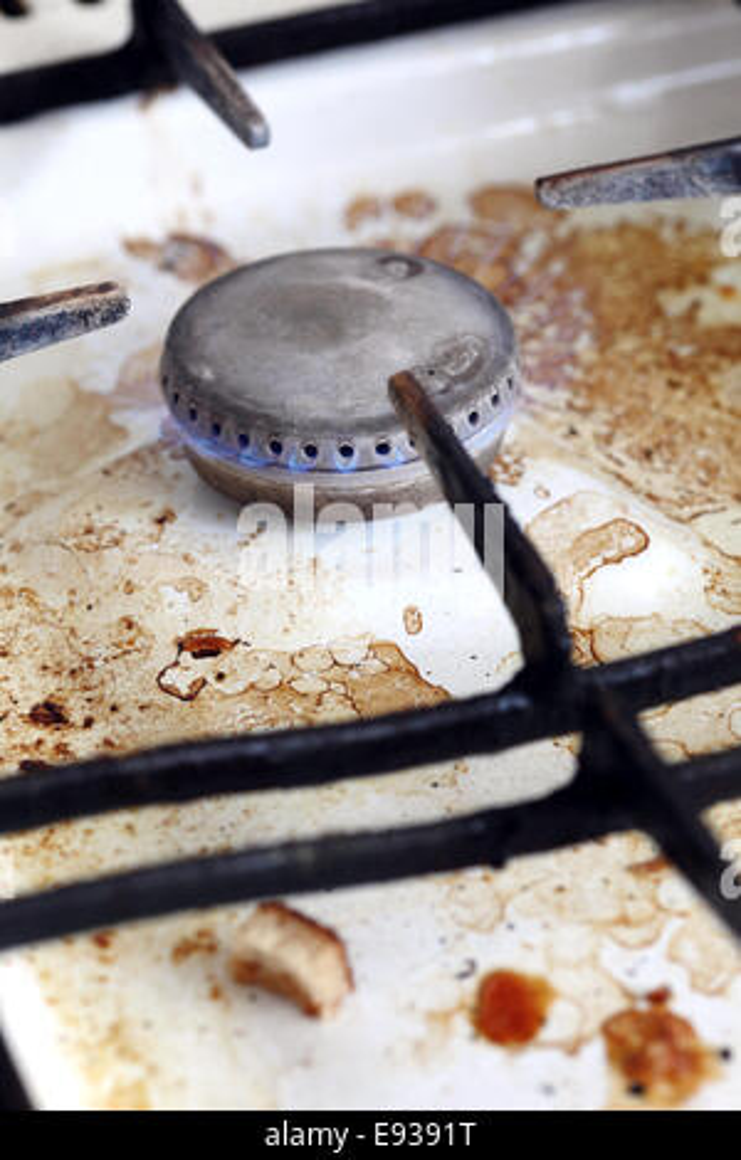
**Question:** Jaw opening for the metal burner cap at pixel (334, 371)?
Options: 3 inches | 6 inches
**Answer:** 3 inches

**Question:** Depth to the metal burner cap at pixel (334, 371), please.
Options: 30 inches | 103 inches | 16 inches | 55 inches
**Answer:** 16 inches

